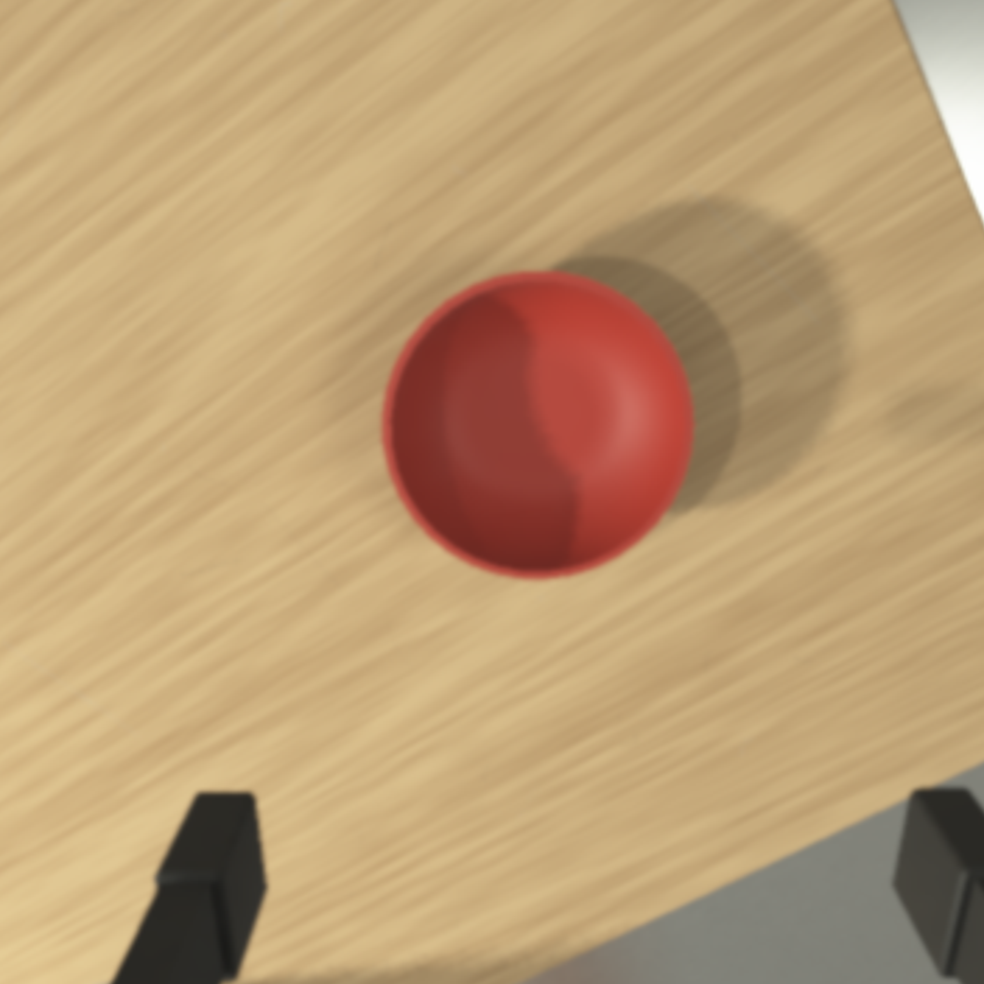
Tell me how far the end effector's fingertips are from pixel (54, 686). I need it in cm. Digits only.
33.1
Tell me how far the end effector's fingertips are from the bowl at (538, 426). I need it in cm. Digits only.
23.7
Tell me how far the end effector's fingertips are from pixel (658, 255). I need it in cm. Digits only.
25.1
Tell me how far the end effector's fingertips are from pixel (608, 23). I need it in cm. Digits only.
27.3
